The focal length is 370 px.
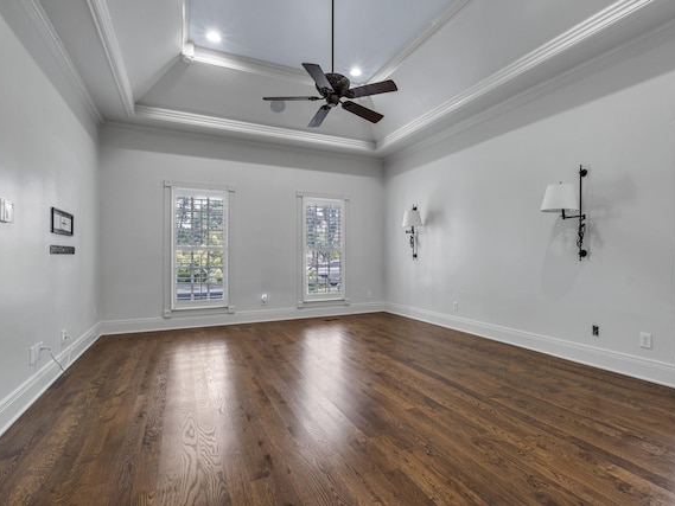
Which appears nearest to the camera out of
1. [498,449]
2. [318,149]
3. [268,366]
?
[498,449]

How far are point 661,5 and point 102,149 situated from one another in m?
6.38

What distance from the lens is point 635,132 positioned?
3.29 metres

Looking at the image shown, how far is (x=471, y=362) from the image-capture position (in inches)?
148

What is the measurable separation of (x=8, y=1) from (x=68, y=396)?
2.85m

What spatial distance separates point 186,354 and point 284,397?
180cm

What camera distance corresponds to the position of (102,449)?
2.13 meters

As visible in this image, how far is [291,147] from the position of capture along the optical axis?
20.9ft

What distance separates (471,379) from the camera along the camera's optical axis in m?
3.23

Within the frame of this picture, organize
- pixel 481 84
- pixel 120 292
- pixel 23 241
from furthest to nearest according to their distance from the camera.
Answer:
pixel 120 292, pixel 481 84, pixel 23 241

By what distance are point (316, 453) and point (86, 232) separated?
405 centimetres

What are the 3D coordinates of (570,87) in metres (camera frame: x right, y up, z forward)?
(2.48, 1.77, 3.84)

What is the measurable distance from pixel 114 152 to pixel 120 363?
312 centimetres

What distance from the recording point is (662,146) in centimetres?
309

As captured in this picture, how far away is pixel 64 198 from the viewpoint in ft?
12.1

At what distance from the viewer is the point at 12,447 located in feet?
7.15

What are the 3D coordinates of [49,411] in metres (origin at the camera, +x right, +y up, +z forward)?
(-2.06, -1.14, 2.67)

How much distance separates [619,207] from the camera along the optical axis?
3377 millimetres

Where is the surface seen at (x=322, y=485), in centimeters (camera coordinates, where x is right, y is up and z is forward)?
(-7, -113, 178)

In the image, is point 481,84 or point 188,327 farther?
point 188,327

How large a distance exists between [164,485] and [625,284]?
3931 millimetres

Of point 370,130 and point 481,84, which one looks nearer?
point 481,84

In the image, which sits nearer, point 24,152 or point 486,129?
point 24,152
